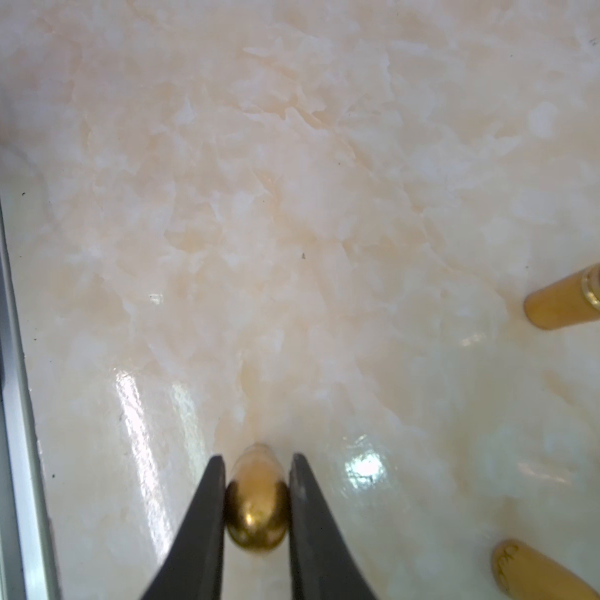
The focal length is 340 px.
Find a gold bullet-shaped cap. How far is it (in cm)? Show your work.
Position in the image: (258, 501)
Edge pixels: (226, 497), (288, 497)
Size in the image = 288 - 226 = 62 px
Actual size ≈ 1.6 cm
Distance = focal length × actual size / size in the image = 340 × 1.6 / 62 = 8.8 cm
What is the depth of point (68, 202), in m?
0.193
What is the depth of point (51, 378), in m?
0.162
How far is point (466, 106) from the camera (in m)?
0.197
